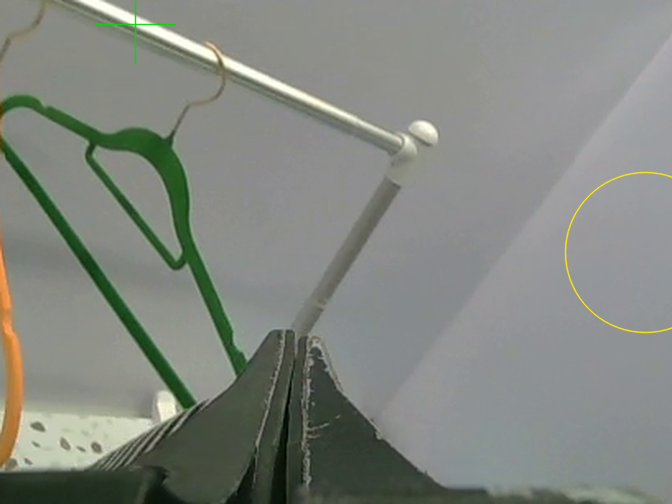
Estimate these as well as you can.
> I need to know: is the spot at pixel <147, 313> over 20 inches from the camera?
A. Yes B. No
A.
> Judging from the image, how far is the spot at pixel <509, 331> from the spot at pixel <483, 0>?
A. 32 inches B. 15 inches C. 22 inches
C.
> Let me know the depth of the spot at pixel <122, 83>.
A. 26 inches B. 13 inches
A.
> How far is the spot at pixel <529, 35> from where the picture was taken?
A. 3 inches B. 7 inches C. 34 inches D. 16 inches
C.
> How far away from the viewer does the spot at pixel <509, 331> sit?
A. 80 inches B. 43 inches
B.
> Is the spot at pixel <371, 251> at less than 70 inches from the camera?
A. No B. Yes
B.
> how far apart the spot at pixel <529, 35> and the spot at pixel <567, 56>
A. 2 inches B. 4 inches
B.
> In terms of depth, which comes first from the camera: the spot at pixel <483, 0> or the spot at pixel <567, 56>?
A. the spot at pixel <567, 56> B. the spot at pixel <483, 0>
B.
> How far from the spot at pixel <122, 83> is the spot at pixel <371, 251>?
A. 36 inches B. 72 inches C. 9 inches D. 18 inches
D.
